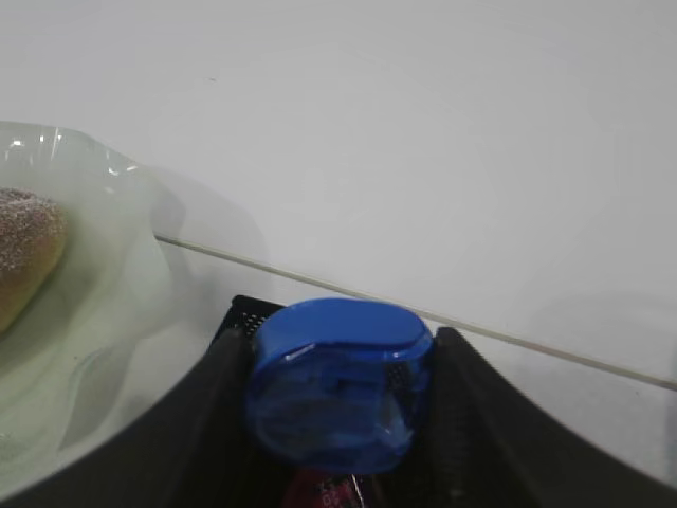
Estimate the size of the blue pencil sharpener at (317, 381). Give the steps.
Actual span: about 3.7 cm
Endpoints: (253, 372), (426, 398)
Span in pixels = sqrt((426 - 253)^2 + (398 - 372)^2) = 175 px
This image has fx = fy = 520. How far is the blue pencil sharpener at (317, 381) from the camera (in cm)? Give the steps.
Distance from the camera = focal length * actual span / span in pixels = 520 * 3.7 / 175 = 11.0 cm
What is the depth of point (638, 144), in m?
0.37
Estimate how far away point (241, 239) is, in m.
0.32
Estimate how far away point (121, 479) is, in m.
0.07
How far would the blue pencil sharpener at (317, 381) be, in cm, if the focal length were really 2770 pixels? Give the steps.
Distance from the camera = focal length * actual span / span in pixels = 2770 * 3.7 / 175 = 58.6 cm
